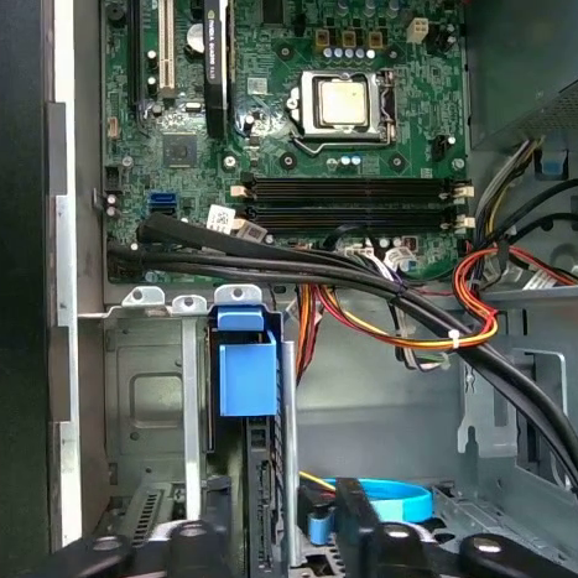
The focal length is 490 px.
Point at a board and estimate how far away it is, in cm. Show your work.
Position in the image: (271, 55)
Endpoints: (103, 121), (464, 121)
Size in the image = 464 - 103 = 361 px
Real size: about 24.6 cm
Depth = focal length * real size / size in the image = 490 * 24.6 / 361 = 33.4 cm
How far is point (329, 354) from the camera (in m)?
0.342
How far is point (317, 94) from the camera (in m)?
0.325
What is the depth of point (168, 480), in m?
0.324
